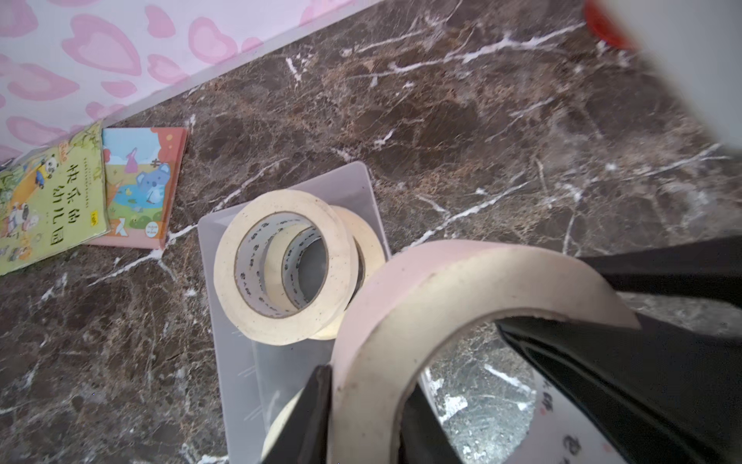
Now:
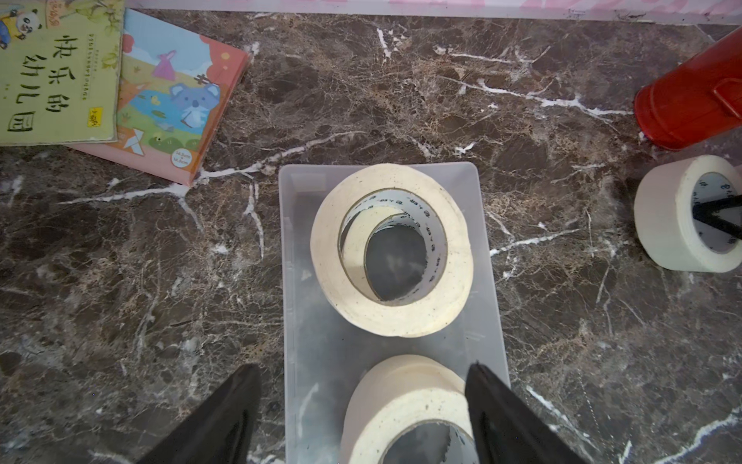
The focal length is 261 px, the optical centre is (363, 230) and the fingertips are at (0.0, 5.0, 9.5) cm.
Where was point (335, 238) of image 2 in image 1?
[231, 270]
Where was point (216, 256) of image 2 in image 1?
[189, 299]
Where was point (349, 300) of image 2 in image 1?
[247, 320]
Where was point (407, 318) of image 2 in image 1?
[297, 326]
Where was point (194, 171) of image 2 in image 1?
[163, 236]
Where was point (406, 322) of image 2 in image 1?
[297, 330]
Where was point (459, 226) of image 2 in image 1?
[337, 230]
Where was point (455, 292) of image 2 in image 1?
[338, 293]
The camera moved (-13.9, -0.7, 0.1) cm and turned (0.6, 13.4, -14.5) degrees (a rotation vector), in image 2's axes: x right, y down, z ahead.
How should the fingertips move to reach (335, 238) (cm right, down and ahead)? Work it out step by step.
In image 1: (231, 270)
Lens distortion: small
With the camera's turn undone = (231, 270) rotated by (-0.6, -13.4, 14.5) degrees = (135, 231)
Parallax in x = 135 - 335 = -200 px
Pixels from centre = 135 - 363 = -228 px
Depth = (focal length × move right - pixels from centre × move ahead) / parallax = (261 × (-13.9) - (-228) × 0.1) / (-200) = (-3627.9 - (-22.8)) / (-200) = -3605.1 / (-200) = 18.0 cm
Right of the camera = (x - centre x) × depth / focal length = (335 - 363) × 18.0 / 261 = -1.9 cm
Down from the camera = (y - centre y) × depth / focal length = (238 - 230) × 18.0 / 261 = 0.6 cm
From the fingertips = (right, down, depth) - fingertips = (-1.9, 0.6, 18.0) - (0.0, 5.0, 9.5) = (-1.9, -4.4, 8.5) cm
Would the fingertips close on that exact spot? no
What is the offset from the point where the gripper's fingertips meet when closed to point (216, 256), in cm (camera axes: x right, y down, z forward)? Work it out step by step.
In image 1: (189, 299)
Lens distortion: small
With the camera's turn undone = (189, 299) rotated by (-0.6, -13.4, 14.5) degrees = (66, 253)
Parallax in x = 66 - 216 = -150 px
Pixels from centre = 66 - 363 = -297 px
Depth = (focal length × move right - pixels from centre × move ahead) / parallax = (261 × (-13.9) - (-297) × 0.1) / (-150) = (-3627.9 - (-29.7)) / (-150) = -3598.2 / (-150) = 24.0 cm
Right of the camera ≈ -13.5 cm
Down from the camera ≈ 2.2 cm
From the fingertips = (right, down, depth) - fingertips = (-13.5, 2.2, 24.0) - (0.0, 5.0, 9.5) = (-13.5, -2.8, 14.5) cm
Would the fingertips close on that exact spot? no
